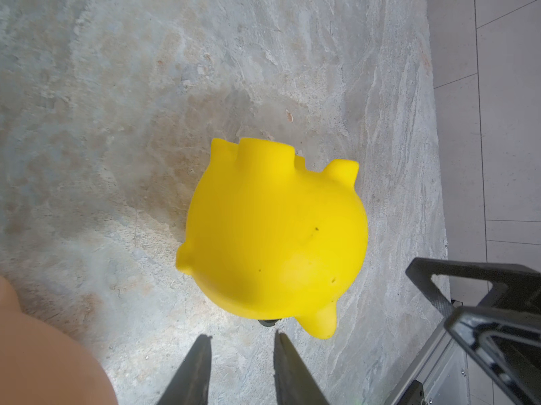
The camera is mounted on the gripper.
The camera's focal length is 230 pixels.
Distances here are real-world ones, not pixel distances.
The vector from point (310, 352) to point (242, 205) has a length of 8.4 in.
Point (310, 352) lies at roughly 9.7 in from the camera.
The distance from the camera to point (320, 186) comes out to 4.7 in.
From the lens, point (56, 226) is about 4.6 in away.
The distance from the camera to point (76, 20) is 4.8 in.
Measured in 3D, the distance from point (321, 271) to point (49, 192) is 6.0 in.
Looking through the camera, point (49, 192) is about 4.5 in away.
